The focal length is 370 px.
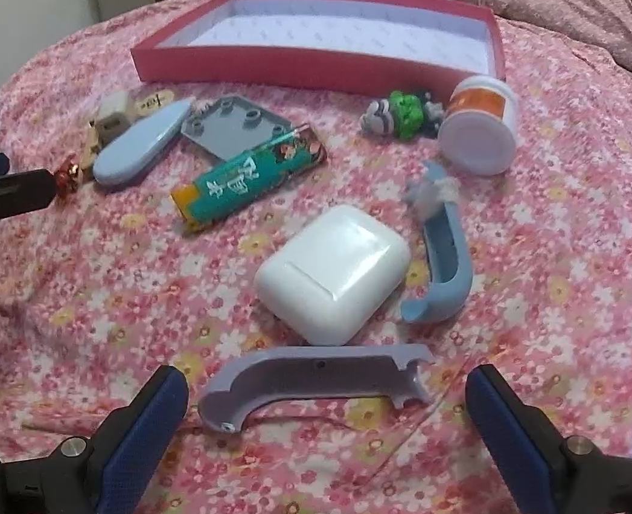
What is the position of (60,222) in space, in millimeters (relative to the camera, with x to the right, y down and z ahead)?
(-152, -21, 182)

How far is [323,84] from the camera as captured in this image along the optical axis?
22.7 centimetres

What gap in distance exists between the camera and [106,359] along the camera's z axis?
5.18 inches

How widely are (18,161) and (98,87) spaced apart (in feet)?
0.36

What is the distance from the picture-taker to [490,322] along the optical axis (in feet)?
0.43

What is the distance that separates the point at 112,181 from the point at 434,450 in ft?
0.67

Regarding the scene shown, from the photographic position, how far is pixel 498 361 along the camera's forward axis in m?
0.12

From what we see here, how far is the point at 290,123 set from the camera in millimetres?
202

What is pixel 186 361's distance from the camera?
133mm

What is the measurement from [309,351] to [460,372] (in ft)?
0.18

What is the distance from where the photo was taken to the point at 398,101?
0.19 metres

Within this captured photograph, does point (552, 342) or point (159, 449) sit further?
point (552, 342)

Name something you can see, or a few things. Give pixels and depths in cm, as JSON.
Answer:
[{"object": "shallow red box", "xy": [291, 62], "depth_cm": 21.7}, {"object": "white jar", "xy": [480, 126], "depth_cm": 15.7}, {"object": "teal tube", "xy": [247, 182], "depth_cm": 17.3}, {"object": "white earbud case", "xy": [333, 270], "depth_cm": 13.0}, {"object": "green toy", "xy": [405, 107], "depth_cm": 18.9}]

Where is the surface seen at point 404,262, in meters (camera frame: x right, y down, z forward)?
(0.033, 0.002, 0.137)

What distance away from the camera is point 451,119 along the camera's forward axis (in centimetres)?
16.4

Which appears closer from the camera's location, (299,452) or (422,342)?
(299,452)

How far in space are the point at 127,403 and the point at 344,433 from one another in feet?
0.27

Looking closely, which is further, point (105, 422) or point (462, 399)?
point (462, 399)
